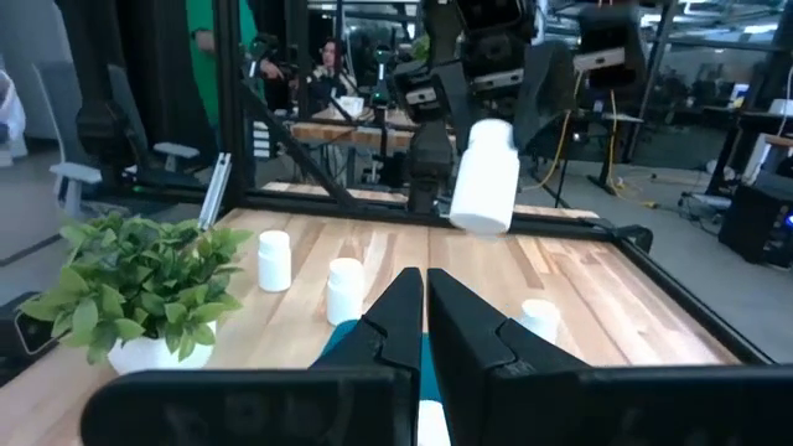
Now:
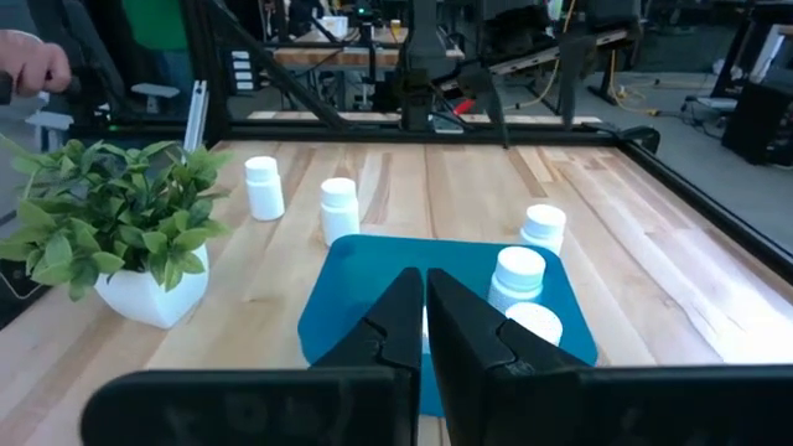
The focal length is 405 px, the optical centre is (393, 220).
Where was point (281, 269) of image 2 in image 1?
[283, 343]
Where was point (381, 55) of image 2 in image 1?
[392, 136]
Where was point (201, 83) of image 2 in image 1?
[225, 155]
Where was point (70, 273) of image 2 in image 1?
[91, 336]
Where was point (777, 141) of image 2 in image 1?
[772, 243]
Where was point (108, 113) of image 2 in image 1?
[134, 175]
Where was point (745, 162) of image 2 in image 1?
[743, 261]
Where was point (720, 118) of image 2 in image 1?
[716, 215]
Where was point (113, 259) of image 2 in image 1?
[133, 326]
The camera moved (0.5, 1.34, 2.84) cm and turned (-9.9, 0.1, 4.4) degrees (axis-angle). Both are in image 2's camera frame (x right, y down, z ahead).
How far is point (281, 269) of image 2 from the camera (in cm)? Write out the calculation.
Same point in image 1: (283, 343)
Lens distortion: small
With the camera's turn undone = (283, 343) rotated by (9.9, -0.1, -4.4) degrees = (293, 277)
Disparity in x = 293 - 281 = 12 px
Pixels from centre = 293 - 393 = -100 px
Depth = (focal length * move right - pixels from centre * move ahead) / disparity = (405 * 0.5 - (-100) * 2.84) / 12 = (202.5 - (-284)) / 12 = 486.5 / 12 = 40.5 cm
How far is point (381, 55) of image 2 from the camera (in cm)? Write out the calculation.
Same point in image 1: (392, 136)
Lens distortion: small
With the camera's turn undone = (392, 136) rotated by (9.9, -0.1, -4.4) degrees = (382, 60)
Disparity in y = 60 - 55 = 5 px, too small to triangulate
Depth ≈ 161.8 cm
